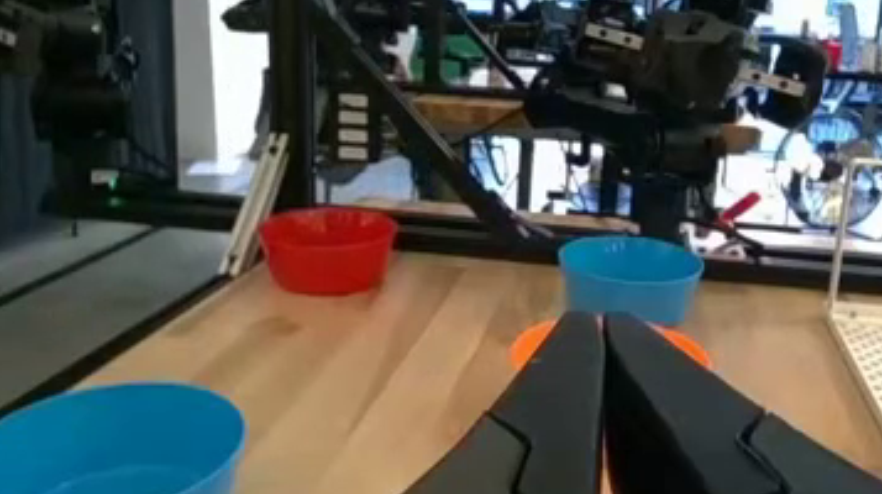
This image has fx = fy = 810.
If I push the blue bowl at column 114, row 453 from its right side, will it move toward the centre or away from the centre of the photo?
away from the centre
If the centre marker had to be moved to sit on the blue bowl at column 114, row 453, should the marker go right or left?
left
